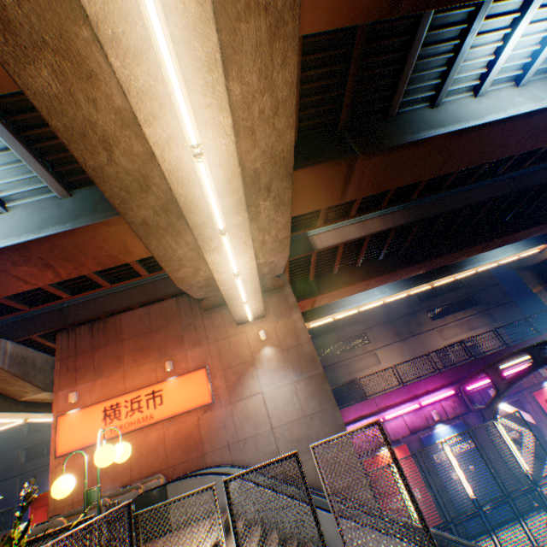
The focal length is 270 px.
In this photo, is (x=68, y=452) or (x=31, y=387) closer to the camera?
(x=68, y=452)

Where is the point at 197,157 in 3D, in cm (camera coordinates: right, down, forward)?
(-143, -217, 511)

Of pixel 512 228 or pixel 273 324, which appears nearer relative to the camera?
pixel 273 324

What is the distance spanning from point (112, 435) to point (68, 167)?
1074cm

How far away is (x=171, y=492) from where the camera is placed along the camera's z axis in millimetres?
7336

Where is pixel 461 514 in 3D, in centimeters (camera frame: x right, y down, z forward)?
(719, 922, 1048)

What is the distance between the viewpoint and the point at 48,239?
297 inches

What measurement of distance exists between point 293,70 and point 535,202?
2399 cm

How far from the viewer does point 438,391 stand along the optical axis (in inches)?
629

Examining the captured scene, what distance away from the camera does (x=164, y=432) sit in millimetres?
11859

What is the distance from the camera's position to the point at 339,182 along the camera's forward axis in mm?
9328

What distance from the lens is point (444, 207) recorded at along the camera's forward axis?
17250 mm

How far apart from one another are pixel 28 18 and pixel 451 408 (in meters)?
21.1

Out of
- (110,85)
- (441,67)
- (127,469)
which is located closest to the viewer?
(110,85)

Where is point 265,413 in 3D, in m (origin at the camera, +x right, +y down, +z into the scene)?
(-0.36, 6.18, 12.09)

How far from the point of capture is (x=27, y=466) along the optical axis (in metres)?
32.2

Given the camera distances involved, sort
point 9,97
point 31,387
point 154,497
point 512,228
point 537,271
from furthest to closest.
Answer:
point 537,271 > point 512,228 > point 31,387 > point 154,497 > point 9,97

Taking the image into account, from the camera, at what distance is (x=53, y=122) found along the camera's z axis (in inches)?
179

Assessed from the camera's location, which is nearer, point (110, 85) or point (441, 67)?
point (110, 85)

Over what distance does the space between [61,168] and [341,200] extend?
877cm

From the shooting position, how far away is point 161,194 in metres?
6.42

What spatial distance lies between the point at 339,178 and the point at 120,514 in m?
9.45

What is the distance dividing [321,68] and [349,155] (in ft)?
7.95
